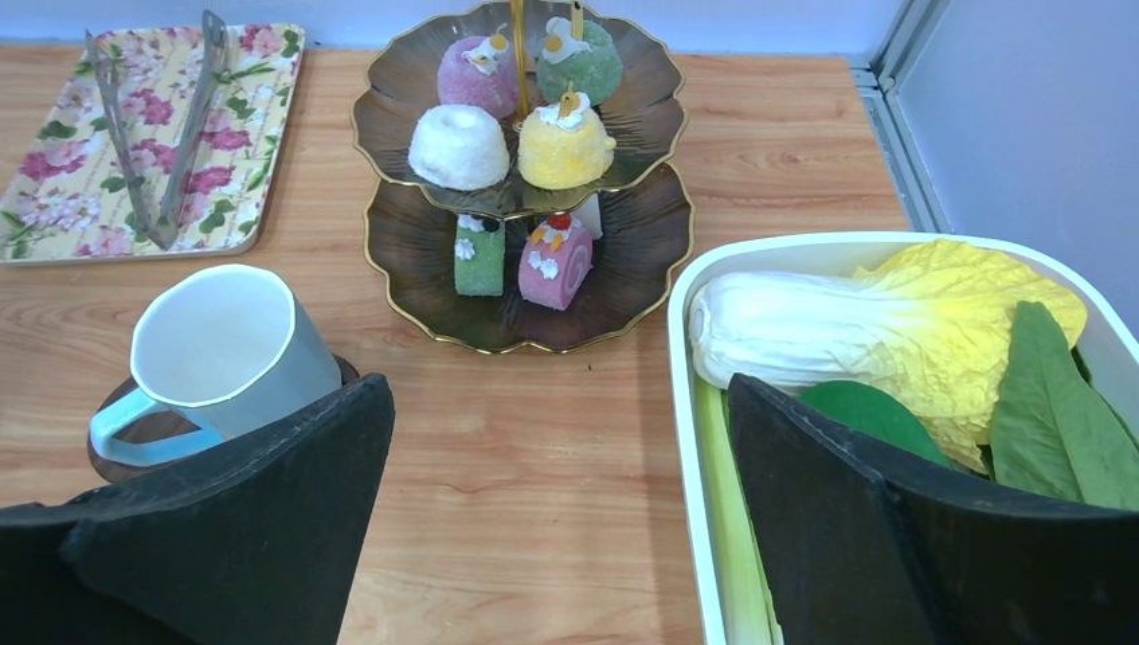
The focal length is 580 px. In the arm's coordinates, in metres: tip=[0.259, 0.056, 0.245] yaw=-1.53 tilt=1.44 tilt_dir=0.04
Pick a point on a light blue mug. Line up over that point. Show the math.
Light blue mug: at (231, 356)
Where the gripper would land: (550, 555)
Error right in the image ≈ -0.184 m
Error up in the image ≈ 0.093 m
Image right, in the arm's axes = (cos(yaw), sin(yaw)) = (cos(-1.53), sin(-1.53)) = (0.041, -0.999)
Image up, in the arm's axes = (-sin(yaw), cos(yaw)) = (0.999, 0.041)
Move = error right * image right + error up * image up = -0.184 * (0.041, -0.999) + 0.093 * (0.999, 0.041) = (0.085, 0.188) m
Goal = tip + move = (0.259, 0.056) + (0.085, 0.188) = (0.344, 0.244) m
Length of the move = sqrt(0.085^2 + 0.188^2) = 0.206 m
Lined up already (within 0.02 m)? 0.206 >= 0.02, so no
